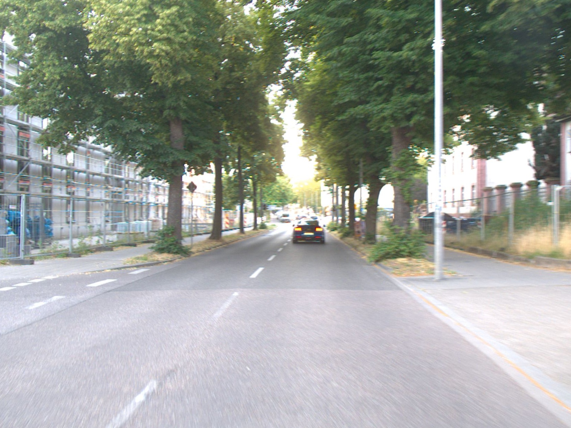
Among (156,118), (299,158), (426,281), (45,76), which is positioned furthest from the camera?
(299,158)

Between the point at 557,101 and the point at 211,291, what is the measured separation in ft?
45.9

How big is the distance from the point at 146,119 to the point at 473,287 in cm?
1593

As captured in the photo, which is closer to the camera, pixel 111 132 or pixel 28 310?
pixel 28 310

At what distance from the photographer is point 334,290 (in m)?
11.8

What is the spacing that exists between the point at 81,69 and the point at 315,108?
601 inches

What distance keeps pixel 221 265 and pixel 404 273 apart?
20.8 ft

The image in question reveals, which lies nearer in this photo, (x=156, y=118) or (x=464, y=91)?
(x=464, y=91)

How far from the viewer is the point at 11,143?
36.9 metres

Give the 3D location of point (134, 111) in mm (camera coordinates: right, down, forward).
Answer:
(-6124, -3977, 24156)

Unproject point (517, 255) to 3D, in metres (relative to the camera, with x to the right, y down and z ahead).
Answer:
(7.08, 1.19, 18.14)

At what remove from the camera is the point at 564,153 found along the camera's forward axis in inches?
1398

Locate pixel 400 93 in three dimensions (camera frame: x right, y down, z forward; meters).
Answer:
(3.48, -3.49, 18.03)

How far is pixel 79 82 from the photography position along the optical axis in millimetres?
22941

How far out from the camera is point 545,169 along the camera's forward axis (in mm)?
38062

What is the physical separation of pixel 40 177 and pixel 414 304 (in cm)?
3634

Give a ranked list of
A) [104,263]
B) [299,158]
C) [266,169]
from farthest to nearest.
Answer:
[299,158] → [266,169] → [104,263]

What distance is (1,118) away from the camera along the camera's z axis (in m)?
33.5

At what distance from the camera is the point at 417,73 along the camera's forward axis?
60.2 feet

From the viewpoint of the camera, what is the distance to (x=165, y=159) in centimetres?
2296

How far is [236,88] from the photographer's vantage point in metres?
32.0

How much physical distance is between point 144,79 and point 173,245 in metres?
6.30

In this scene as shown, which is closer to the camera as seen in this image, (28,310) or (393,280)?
(28,310)
